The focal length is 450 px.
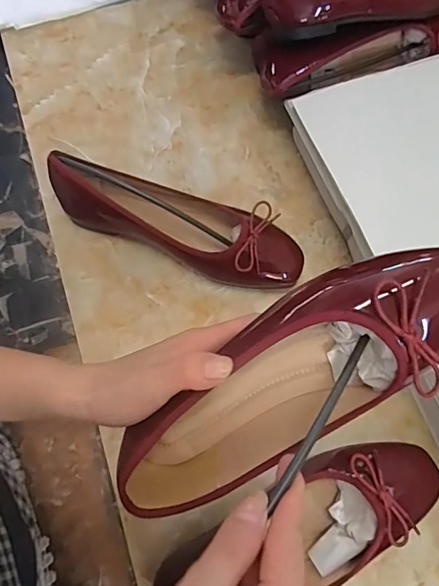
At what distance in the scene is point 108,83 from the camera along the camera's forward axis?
20.91 inches

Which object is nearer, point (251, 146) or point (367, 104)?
point (367, 104)

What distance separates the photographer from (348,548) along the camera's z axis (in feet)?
1.147

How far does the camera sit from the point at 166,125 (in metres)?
0.516

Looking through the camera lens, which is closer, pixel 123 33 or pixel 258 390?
pixel 258 390

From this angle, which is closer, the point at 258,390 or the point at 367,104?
the point at 258,390

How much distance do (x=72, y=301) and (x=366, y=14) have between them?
41.2 centimetres

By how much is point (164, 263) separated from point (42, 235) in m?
0.135

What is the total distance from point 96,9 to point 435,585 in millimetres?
721

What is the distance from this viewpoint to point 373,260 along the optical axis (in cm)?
26.4

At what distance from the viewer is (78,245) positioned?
46.5cm

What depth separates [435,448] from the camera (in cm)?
40.4

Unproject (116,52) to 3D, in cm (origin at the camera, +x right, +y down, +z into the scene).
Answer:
(-12.7, -29.8, 55.4)

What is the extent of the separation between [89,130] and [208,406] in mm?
364

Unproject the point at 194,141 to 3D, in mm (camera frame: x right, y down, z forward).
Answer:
(-28, -174, 511)

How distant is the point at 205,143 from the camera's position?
51.2 centimetres

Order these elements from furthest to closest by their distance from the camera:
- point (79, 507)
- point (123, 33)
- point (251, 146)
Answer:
1. point (123, 33)
2. point (251, 146)
3. point (79, 507)

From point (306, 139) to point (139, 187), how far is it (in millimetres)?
179

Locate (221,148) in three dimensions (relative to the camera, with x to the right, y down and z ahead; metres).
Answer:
(0.002, -0.166, 0.509)

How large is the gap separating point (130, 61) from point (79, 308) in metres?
0.320

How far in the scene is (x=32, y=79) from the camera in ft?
1.762

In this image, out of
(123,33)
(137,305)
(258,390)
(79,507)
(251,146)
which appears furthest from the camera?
(123,33)

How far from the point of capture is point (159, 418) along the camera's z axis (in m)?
0.266
